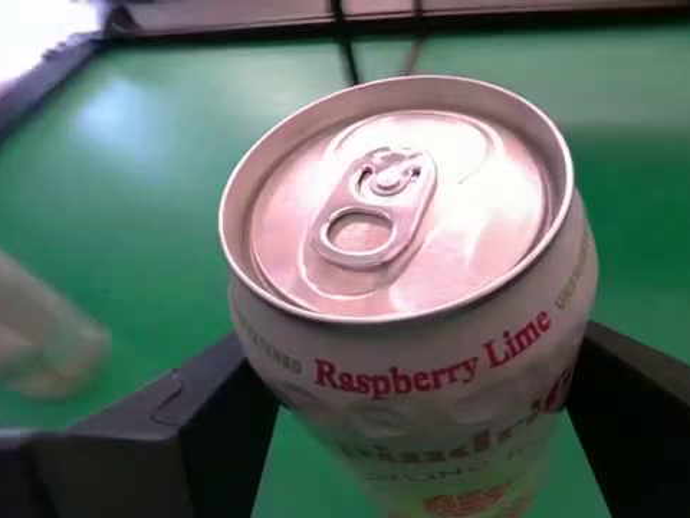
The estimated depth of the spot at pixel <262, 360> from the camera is 7.6 cm.
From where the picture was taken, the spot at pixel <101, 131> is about 51.7 cm away.
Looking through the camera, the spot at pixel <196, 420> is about 6.3 cm away.
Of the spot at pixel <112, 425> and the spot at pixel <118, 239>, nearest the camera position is the spot at pixel <112, 425>.
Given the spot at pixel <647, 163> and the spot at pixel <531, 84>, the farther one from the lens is the spot at pixel <531, 84>.
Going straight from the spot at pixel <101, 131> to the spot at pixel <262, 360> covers 52.6 cm.
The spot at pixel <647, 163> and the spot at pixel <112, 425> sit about 36.9 cm from each other.
